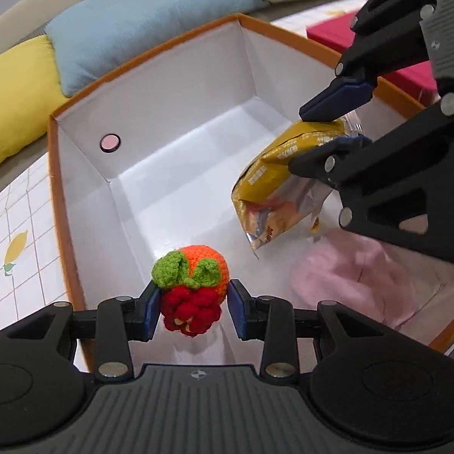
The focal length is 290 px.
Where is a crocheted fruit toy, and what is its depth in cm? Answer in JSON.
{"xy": [193, 289], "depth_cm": 13.8}
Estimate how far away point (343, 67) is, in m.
0.108
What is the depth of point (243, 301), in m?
0.111
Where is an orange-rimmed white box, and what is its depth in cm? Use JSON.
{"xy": [159, 178], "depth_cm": 30.3}
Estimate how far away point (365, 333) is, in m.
0.075
